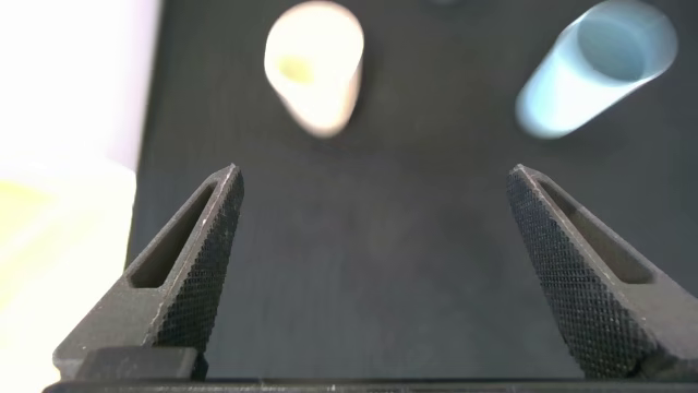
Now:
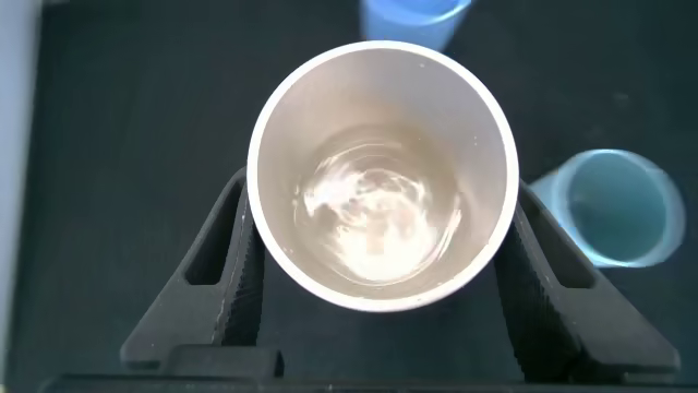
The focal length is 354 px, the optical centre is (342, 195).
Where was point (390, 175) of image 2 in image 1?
out of view
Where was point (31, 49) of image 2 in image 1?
out of view
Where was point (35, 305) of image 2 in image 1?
[158, 127]
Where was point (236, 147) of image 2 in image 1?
hidden
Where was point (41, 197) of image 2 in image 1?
[167, 54]
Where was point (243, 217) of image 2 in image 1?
on the gripper
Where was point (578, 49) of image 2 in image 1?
out of view
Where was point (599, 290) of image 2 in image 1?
on the gripper
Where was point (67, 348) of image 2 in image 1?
[178, 158]
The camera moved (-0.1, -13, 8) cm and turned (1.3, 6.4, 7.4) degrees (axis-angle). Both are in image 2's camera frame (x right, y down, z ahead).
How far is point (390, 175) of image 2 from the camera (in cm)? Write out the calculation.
Same point in image 1: out of view, so can't triangulate
Depth: about 13.8 cm
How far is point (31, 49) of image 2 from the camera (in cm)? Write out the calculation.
Same point in image 1: out of view, so can't triangulate
Depth: about 35.7 cm
